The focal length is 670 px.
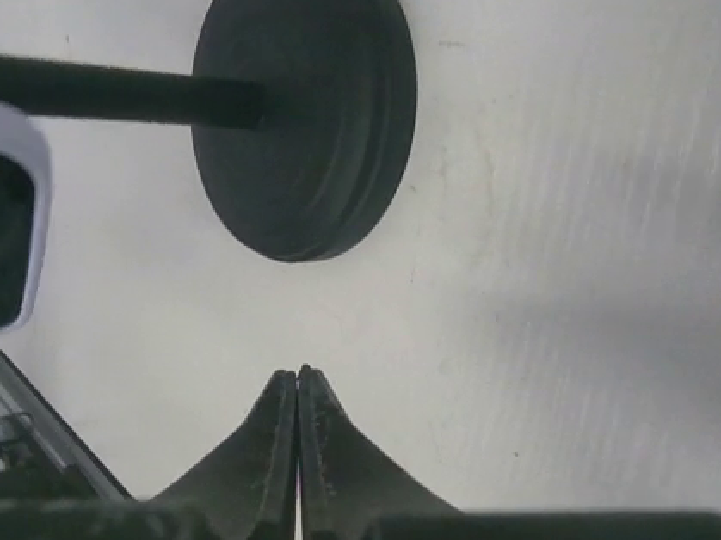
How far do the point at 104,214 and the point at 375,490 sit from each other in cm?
35.3

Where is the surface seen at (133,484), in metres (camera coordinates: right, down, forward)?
(-0.143, 0.135, 0.406)

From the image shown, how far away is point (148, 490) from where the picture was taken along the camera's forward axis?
1.278 feet

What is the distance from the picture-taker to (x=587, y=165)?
0.572 feet

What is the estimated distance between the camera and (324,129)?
22.1cm

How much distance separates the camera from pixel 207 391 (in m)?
0.324

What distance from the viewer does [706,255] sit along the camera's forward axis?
0.512 ft

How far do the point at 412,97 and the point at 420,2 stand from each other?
0.028 meters

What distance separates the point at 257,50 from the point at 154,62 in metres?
0.114

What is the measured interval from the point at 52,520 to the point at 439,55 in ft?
0.629

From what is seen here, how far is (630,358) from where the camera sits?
170 mm

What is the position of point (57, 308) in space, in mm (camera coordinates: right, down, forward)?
(-221, 28, 472)

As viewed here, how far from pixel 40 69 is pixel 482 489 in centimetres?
18.1

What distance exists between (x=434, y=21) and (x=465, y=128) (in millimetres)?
34

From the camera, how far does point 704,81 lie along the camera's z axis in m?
0.153

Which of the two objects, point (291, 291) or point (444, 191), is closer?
point (444, 191)

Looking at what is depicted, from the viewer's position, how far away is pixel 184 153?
0.316 m

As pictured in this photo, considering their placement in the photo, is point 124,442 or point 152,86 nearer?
point 152,86

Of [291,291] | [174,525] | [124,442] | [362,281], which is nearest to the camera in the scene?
[174,525]

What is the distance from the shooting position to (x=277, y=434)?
10.2 cm

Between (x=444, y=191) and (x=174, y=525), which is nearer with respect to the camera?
(x=174, y=525)

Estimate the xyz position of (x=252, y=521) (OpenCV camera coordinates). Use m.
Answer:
(-0.011, 0.026, 0.067)

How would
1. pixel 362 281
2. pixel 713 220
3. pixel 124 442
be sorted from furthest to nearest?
1. pixel 124 442
2. pixel 362 281
3. pixel 713 220
